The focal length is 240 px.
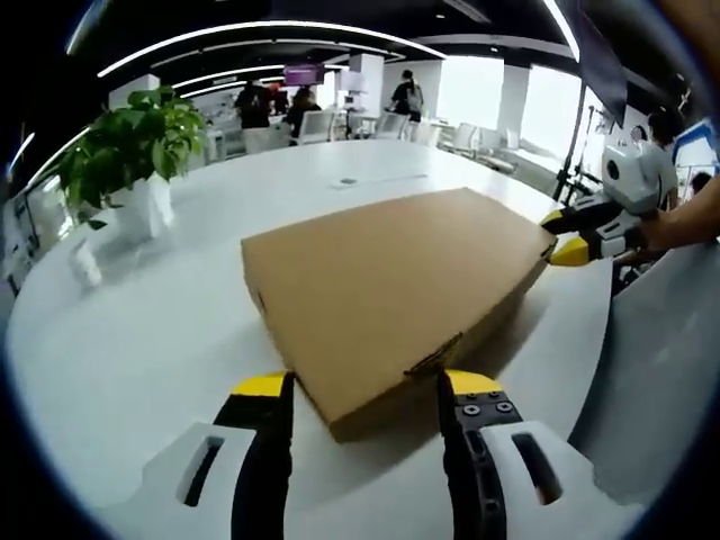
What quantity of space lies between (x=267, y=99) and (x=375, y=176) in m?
2.523

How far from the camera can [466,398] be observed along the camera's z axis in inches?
3.08

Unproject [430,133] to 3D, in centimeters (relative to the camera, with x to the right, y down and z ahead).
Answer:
(112.7, -246.4, 371.4)

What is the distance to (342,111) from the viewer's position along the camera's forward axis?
3.277 m

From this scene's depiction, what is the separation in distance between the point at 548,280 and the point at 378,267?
31.9 cm

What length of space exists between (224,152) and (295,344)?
3.198 metres

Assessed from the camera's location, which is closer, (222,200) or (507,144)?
(222,200)

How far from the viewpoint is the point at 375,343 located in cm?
10.6

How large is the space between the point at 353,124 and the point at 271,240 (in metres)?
4.324

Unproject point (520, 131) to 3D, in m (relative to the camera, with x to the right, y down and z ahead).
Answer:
(3.019, -2.742, 3.415)

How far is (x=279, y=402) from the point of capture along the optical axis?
0.080 meters

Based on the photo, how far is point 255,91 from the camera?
1876 millimetres

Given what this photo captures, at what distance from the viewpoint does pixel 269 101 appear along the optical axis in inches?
82.36

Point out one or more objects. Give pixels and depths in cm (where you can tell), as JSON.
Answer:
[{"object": "shoe box", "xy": [387, 299], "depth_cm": 12.7}, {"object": "white table", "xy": [145, 326]}]

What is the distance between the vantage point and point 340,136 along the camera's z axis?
3.744 metres

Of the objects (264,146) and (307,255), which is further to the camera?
(264,146)

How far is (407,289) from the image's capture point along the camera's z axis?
0.439 ft

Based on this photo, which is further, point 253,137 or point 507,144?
point 507,144
